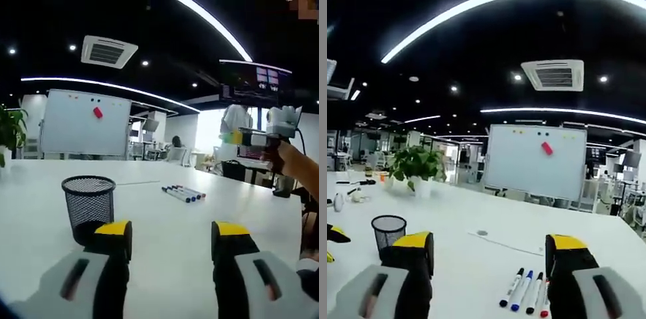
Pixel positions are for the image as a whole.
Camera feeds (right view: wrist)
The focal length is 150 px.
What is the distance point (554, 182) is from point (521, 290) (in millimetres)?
1105

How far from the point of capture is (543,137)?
1273 millimetres

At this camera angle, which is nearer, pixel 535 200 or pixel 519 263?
pixel 519 263

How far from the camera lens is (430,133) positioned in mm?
5090

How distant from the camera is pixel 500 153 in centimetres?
147.0

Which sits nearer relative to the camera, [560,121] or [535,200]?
[535,200]

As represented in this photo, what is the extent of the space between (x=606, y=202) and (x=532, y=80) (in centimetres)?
392.8

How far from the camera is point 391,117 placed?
4788 mm

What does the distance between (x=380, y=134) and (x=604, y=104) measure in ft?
23.395

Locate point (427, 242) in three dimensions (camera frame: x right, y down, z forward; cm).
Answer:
(-3.9, 5.4, 8.6)

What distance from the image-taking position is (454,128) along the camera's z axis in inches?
192.49

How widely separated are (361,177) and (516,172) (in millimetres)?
1460

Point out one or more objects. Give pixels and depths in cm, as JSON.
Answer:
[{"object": "white tabletop", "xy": [459, 237], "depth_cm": 46.1}, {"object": "potted plant", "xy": [417, 166], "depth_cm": 76.2}]

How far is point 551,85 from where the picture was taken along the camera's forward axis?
244.1 cm

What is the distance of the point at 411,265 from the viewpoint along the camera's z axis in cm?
5.7

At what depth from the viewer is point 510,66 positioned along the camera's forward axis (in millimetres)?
2367

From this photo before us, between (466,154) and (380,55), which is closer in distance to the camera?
(380,55)

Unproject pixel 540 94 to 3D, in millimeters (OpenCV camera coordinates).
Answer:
(1250, -1522, 3236)
